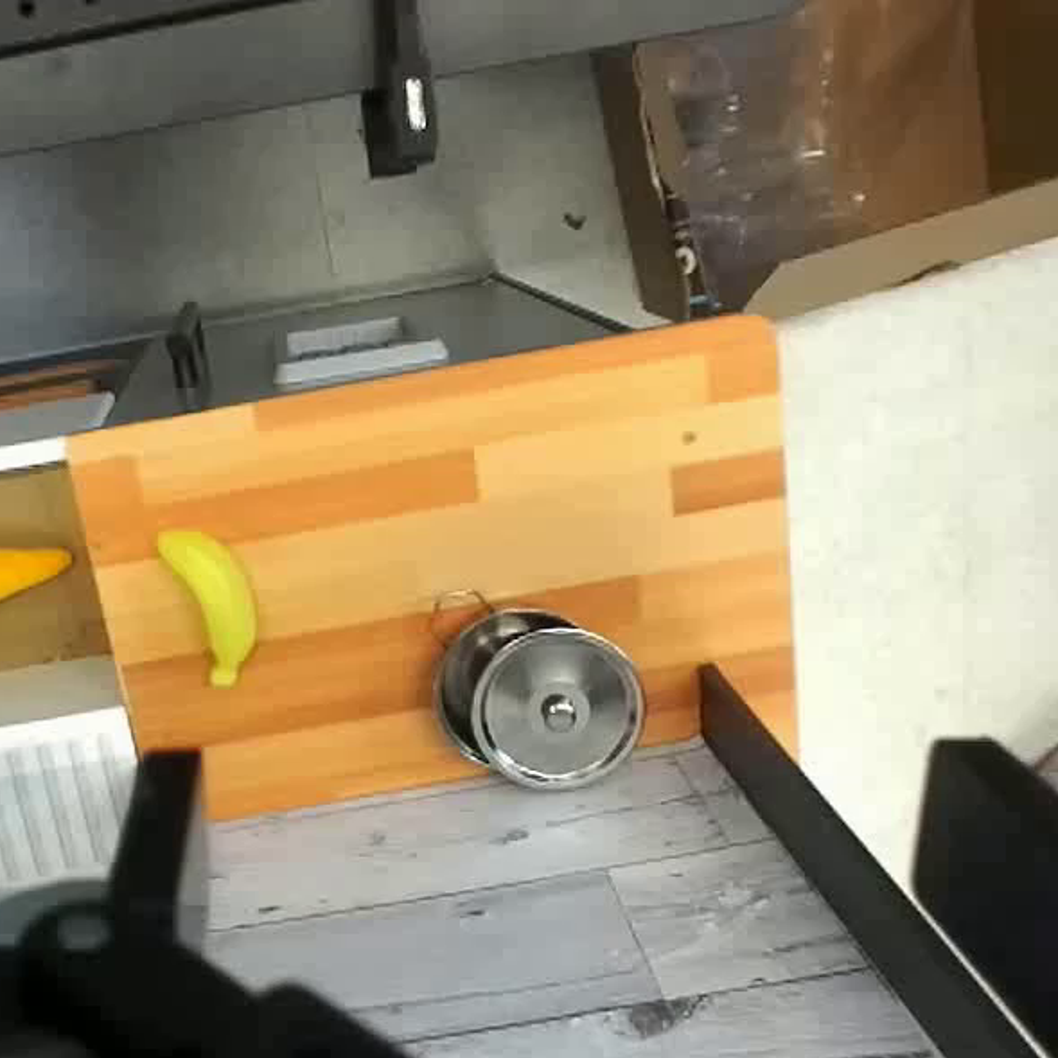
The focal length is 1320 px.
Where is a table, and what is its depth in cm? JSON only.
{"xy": [345, 512], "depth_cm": 74.4}
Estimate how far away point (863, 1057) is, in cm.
52.2
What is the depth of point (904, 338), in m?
1.272
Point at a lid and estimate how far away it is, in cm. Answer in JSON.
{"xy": [559, 706], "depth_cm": 73.9}
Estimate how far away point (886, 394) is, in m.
1.287
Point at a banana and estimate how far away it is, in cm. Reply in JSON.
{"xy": [212, 602], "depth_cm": 73.9}
